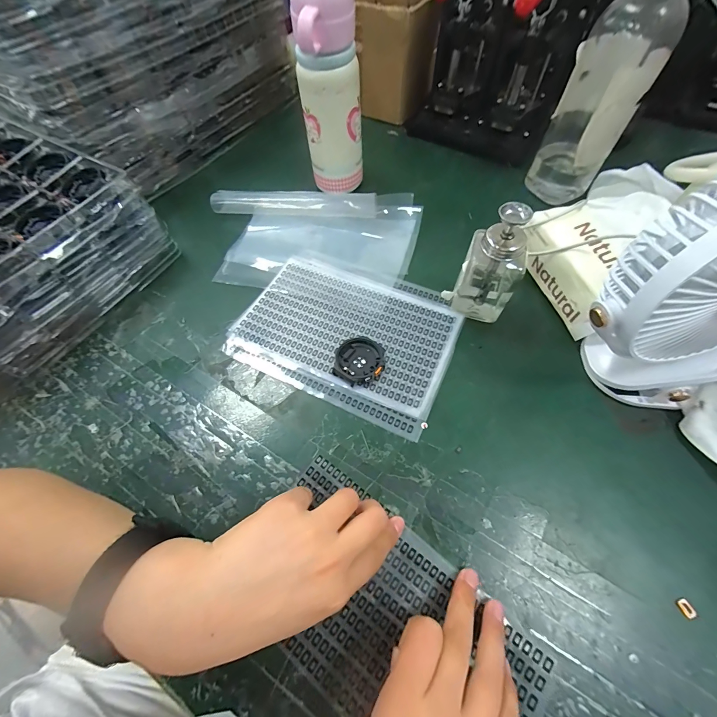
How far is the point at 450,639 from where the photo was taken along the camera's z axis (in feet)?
0.65

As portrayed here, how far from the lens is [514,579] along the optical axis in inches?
9.73

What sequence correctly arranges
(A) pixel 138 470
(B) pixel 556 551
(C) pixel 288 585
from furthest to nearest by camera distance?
1. (A) pixel 138 470
2. (B) pixel 556 551
3. (C) pixel 288 585

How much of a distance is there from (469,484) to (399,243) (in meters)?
0.30

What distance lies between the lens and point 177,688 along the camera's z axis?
0.722 feet

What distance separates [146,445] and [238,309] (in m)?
0.17

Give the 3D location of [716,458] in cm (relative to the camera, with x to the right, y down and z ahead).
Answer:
(31.3, 8.7, 28.3)

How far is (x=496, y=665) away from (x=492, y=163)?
60.9cm

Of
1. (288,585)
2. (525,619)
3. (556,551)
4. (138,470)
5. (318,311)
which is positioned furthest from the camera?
(318,311)

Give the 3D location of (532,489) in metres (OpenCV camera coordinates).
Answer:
(0.150, 0.113, 0.279)

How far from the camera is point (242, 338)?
1.168 feet

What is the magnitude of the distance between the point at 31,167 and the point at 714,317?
67.7 cm

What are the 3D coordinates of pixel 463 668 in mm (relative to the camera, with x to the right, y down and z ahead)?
(61, 181, 188)

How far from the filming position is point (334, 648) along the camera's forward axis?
22.9cm

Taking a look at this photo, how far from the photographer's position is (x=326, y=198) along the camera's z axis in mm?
456

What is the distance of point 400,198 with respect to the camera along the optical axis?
0.44 m

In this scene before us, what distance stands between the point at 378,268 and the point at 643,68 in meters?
0.34

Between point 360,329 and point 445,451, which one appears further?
point 360,329

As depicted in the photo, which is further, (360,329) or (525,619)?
(360,329)

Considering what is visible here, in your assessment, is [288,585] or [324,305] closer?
[288,585]

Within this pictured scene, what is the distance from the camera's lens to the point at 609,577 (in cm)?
24.6

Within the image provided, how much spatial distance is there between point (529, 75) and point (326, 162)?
34.1 centimetres

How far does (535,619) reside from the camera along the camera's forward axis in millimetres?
233
